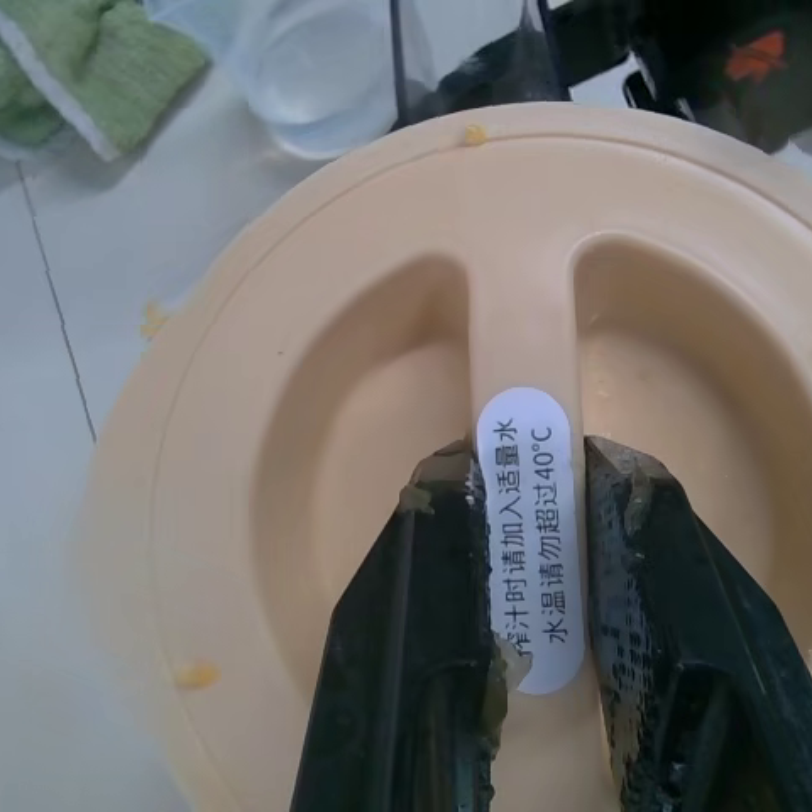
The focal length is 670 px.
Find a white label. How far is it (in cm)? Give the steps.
Location: (525, 533)
Edge pixels: (520, 387), (541, 693)
Span in the image = √((541 − 520)² + (693 − 387)²) = 307 px
Physical span ≈ 4.2 cm
Distance = focal length × physical span / span in the image = 670 × 4.2 / 307 = 9.2 cm
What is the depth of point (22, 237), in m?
0.362
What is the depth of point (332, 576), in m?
0.117
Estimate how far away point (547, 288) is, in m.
0.103
